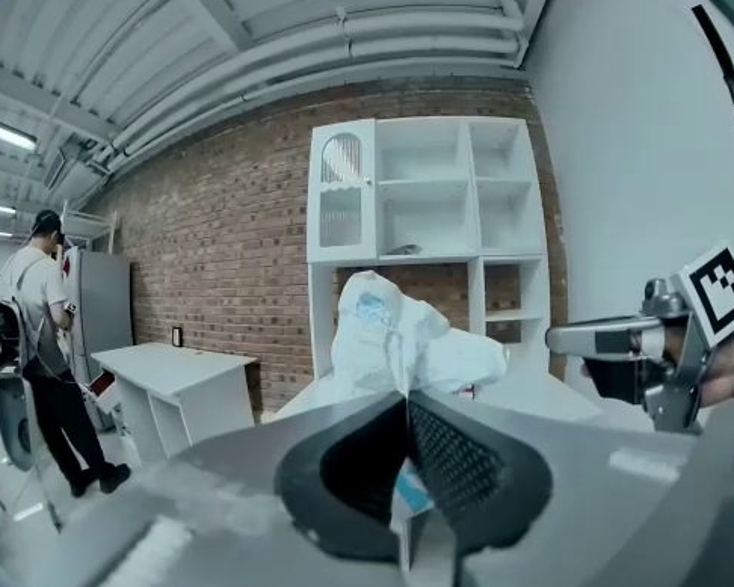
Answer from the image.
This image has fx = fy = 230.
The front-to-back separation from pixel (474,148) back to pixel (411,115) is 159 mm.
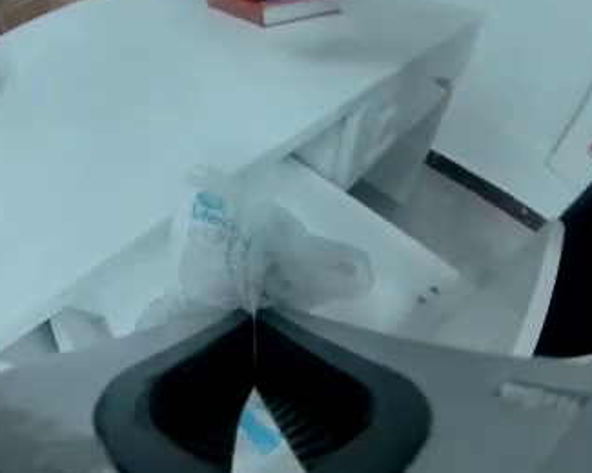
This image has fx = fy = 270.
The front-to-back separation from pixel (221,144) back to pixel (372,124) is 120 mm.
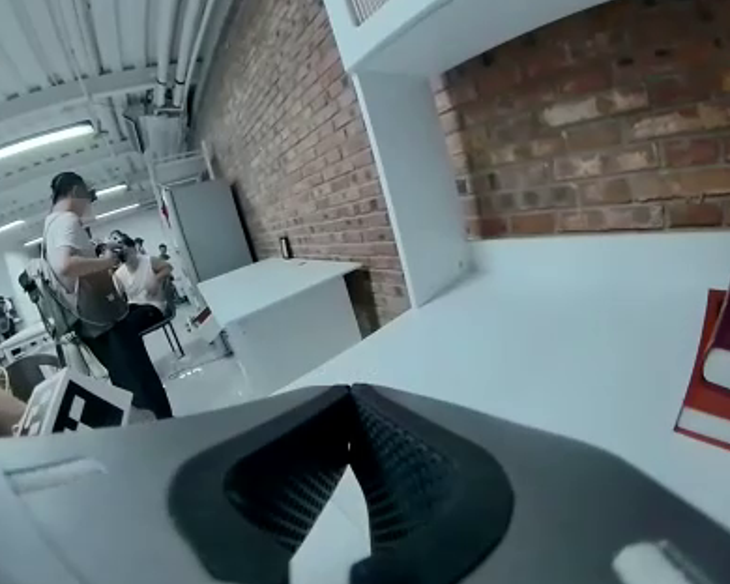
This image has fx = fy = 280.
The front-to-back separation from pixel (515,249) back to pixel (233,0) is 503 mm.
